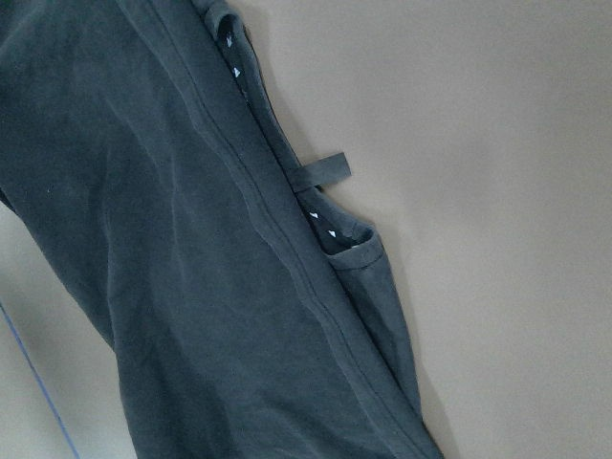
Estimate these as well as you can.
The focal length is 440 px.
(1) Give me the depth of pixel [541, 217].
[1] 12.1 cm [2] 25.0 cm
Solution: 2
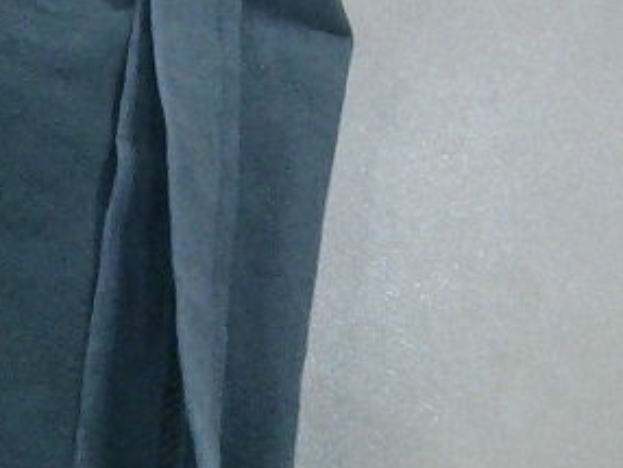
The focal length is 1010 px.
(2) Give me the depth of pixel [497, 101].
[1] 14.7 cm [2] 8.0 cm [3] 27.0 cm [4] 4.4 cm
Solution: 3
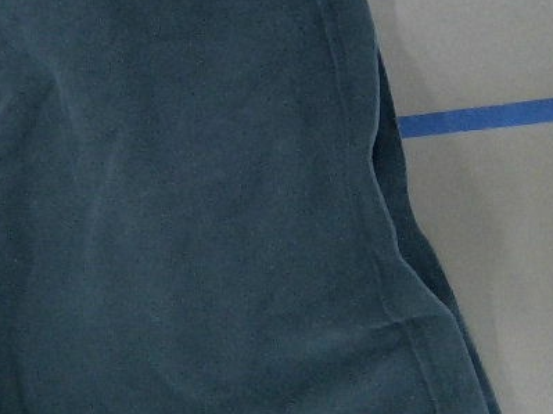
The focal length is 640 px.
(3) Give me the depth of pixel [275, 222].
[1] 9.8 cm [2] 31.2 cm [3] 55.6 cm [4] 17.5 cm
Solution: 2
